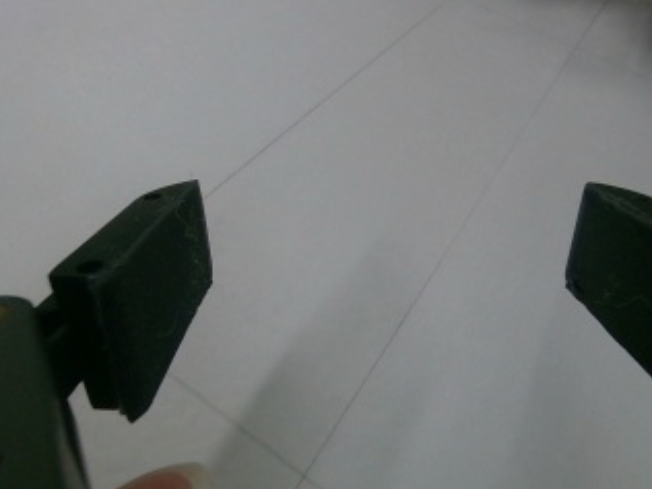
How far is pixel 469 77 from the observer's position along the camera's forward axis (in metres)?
0.250

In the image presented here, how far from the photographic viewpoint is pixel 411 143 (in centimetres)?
21.0

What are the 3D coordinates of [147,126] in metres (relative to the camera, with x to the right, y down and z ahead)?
(-0.076, -0.050, 0.198)

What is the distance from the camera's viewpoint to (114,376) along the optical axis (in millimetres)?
72

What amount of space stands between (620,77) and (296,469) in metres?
0.297

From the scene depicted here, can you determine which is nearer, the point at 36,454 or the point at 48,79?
the point at 36,454

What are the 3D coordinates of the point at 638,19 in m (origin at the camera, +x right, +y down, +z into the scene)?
(0.240, -0.173, 0.323)

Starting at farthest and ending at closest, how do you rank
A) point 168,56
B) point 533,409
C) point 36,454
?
point 168,56 → point 533,409 → point 36,454

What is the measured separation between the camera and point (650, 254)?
7.3cm

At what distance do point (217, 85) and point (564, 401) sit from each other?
199 millimetres

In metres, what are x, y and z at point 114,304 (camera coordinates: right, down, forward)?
(-0.031, 0.009, 0.069)

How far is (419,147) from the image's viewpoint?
0.209 m

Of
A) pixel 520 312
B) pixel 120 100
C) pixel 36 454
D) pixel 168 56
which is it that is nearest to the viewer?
pixel 36 454

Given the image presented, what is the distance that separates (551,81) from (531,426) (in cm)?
21.0

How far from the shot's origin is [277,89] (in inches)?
8.77

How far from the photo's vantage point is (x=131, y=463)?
0.120m

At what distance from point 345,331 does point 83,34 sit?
0.203 m

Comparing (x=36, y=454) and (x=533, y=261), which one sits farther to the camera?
(x=533, y=261)

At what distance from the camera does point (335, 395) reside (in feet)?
0.445

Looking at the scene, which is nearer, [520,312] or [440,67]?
[520,312]

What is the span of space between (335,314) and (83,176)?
11.0 centimetres

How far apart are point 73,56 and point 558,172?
239 mm

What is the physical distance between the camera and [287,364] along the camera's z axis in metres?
0.140
